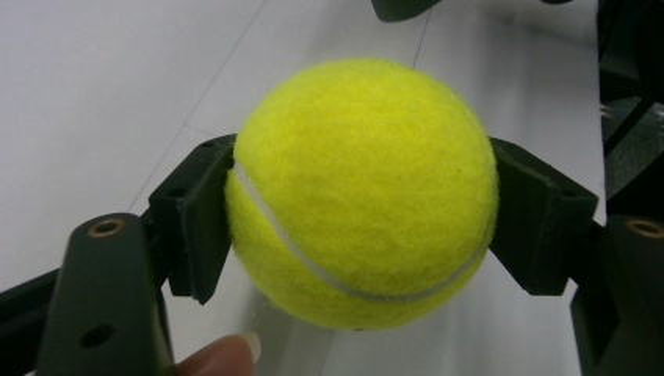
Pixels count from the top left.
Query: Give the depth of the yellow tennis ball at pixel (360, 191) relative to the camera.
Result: Around 7.3 centimetres.
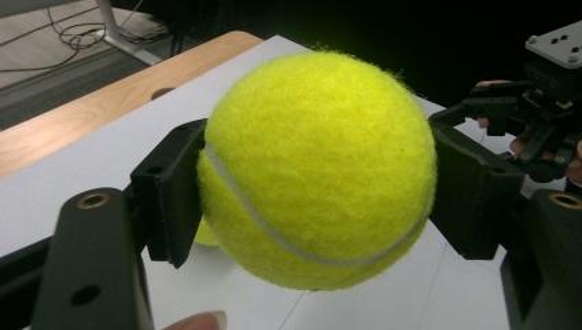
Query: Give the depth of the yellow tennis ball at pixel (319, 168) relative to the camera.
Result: Around 7.2 centimetres.
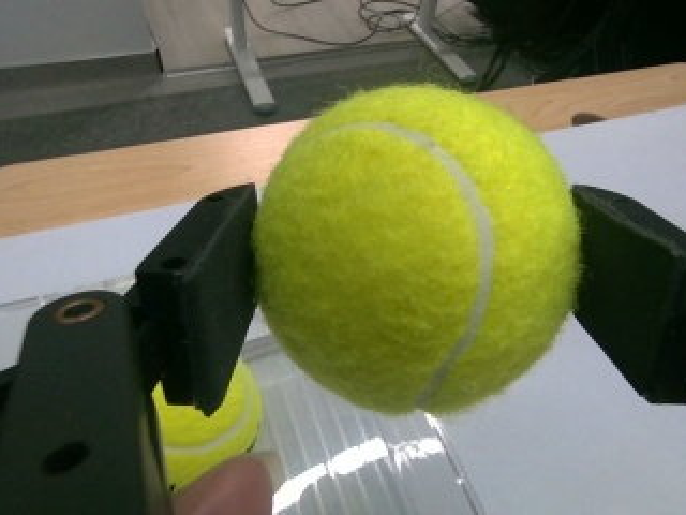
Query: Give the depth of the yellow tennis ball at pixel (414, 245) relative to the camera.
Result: Around 8.0 centimetres.
